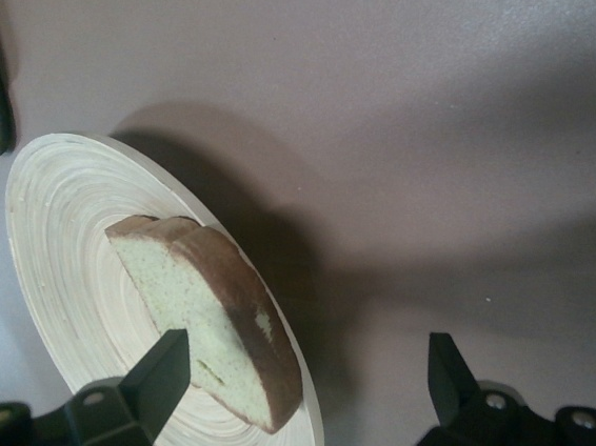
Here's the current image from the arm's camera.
Looking at the picture, would you say the plate @ (74, 183) is left or right of the bread @ (195, 282)?
left
Should the bread @ (195, 282) go down or up in the frame in order to reach the plate @ (74, 183)?
up
Tell me whether the bread @ (195, 282) has to head closer to the camera or farther from the camera to reach the plate @ (74, 183).
farther
